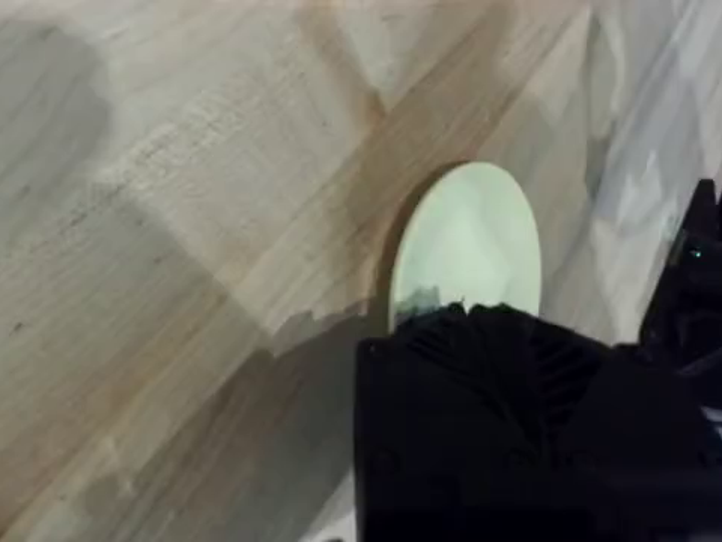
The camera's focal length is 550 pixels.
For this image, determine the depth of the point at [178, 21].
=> about 13.7cm
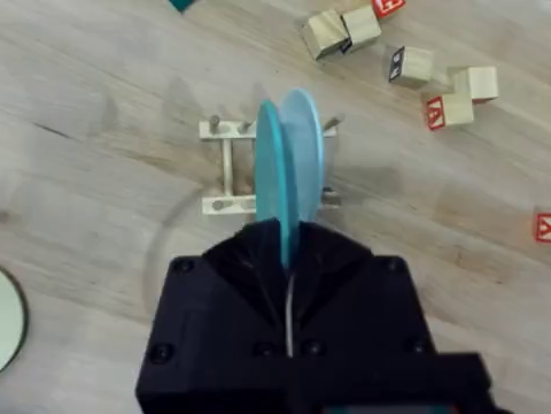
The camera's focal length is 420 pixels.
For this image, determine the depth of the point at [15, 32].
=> about 36.6cm
